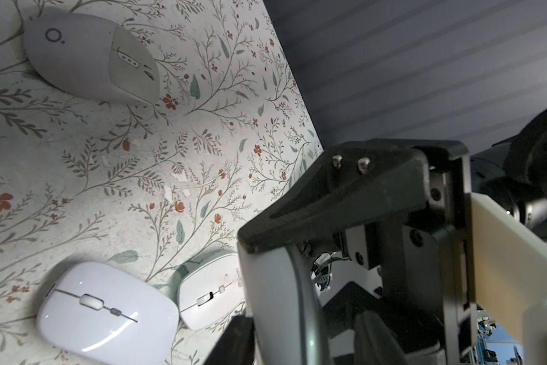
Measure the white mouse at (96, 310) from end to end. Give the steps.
Physical span ≈ 10.3 cm
Edges: (49, 292), (172, 341)
Span in the image = √((172 − 49)² + (341 − 292)²) = 132 px
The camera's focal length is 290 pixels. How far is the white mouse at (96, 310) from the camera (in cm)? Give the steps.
Distance from the camera = focal length × physical span ÷ span in the image = 290 × 10.3 ÷ 132 = 22.6 cm
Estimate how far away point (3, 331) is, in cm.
18.1
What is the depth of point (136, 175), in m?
0.282
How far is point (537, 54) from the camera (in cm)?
57.6
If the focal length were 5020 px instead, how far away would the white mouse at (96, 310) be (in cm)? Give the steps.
Distance from the camera = focal length × physical span ÷ span in the image = 5020 × 10.3 ÷ 132 = 391.7 cm
